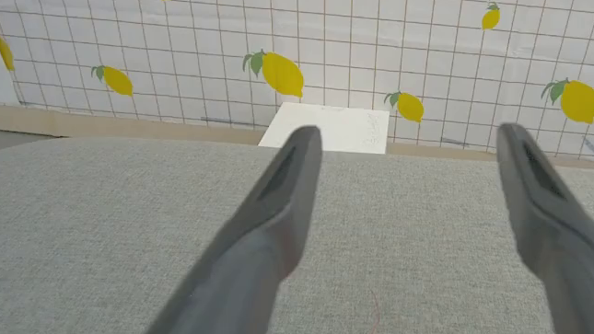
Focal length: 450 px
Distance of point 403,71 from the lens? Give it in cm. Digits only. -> 84.3
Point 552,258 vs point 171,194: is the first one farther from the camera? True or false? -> false
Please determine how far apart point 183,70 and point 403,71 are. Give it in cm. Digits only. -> 44.6
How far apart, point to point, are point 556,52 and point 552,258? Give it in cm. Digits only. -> 83.5
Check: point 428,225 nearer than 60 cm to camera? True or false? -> true
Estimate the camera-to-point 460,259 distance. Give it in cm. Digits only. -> 28.2
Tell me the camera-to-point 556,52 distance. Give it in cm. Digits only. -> 74.8
